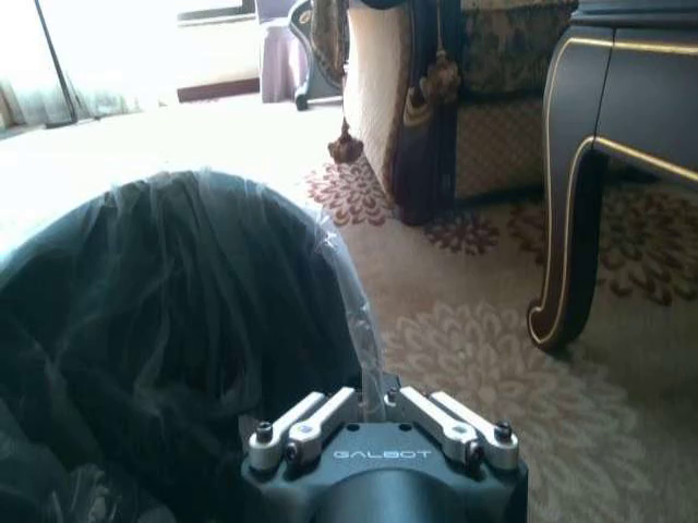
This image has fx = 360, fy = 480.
The camera depth at the point at [454, 183] is 108 centimetres.
The point at [72, 74] and the point at [311, 349] are 375 centimetres apart.
The z-distance from the camera to the point at [250, 194] is 23 centimetres.
The point at [572, 262] lies at roughly 60 centimetres from the camera.
The photo places the point at [35, 335] at a depth of 19 centimetres.
For the point at [297, 282] versus the point at [72, 74], closer to the camera is the point at [297, 282].
From where the picture was taken, the point at [311, 349] is about 23 centimetres away.
